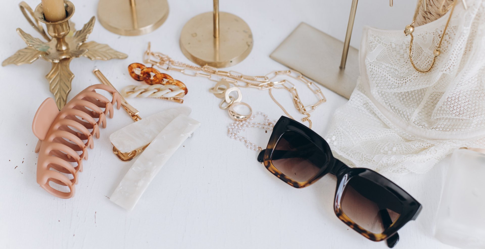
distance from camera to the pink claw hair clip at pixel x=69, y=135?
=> approximately 477 millimetres
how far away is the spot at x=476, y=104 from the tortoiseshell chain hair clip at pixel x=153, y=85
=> approximately 298 millimetres
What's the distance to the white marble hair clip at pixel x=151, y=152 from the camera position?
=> approximately 494 millimetres
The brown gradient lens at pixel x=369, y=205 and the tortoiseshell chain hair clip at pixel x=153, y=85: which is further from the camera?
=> the tortoiseshell chain hair clip
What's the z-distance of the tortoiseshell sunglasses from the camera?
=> approximately 476 millimetres
